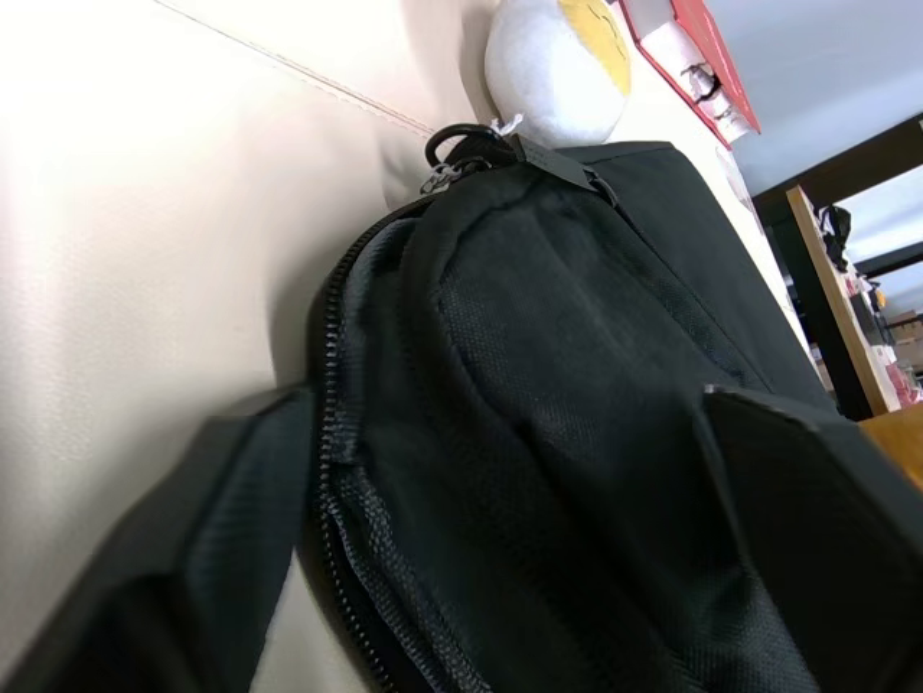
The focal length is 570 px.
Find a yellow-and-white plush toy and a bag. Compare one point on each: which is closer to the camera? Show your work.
Yellow-and-white plush toy: at (555, 61), depth ≈ 21.3 cm
Bag: at (592, 477), depth ≈ 9.5 cm
Comparison: 9.5 < 21.3
Closer to the camera: bag
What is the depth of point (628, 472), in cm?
9.8
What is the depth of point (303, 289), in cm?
11.9
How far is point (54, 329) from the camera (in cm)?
8.2
